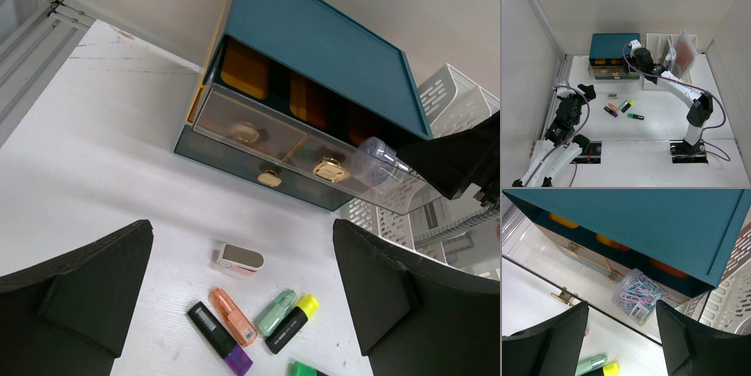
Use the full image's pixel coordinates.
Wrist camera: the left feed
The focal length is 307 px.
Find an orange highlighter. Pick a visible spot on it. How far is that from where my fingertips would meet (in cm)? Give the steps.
Where the fingertips would meet: at (240, 225), depth ≈ 14.9 cm
Orange highlighter: at (233, 315), depth ≈ 40.8 cm
Ahead = object depth − fingertip depth = 40.8 − 14.9 = 25.9 cm
Right of the fingertips ≈ -2.0 cm
Down from the fingertips ≈ 14.9 cm
Distance = √(ahead² + right² + down²) = √(25.9² + (-2.0)² + 14.9²) = 29.9 cm
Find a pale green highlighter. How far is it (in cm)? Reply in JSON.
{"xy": [275, 312], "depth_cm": 43.8}
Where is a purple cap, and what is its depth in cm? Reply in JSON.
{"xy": [237, 360], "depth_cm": 38.1}
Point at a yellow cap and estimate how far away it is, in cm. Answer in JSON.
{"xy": [309, 305], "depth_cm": 46.5}
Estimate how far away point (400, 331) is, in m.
0.084
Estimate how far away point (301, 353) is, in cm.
43.7
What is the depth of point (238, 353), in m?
0.385
